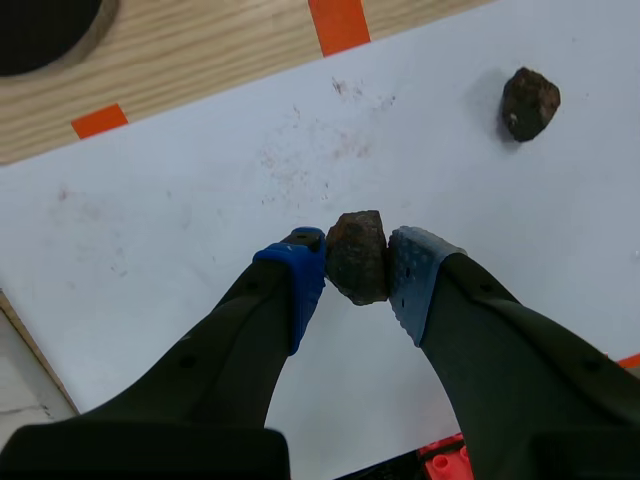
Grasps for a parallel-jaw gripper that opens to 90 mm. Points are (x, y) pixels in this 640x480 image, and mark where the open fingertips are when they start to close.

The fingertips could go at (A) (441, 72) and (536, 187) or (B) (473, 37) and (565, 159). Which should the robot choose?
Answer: B

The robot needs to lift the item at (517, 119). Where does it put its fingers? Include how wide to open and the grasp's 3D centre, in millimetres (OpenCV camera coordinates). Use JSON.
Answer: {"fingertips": [[476, 86], [555, 125]], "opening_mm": 42, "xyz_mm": [84, -61, 168]}

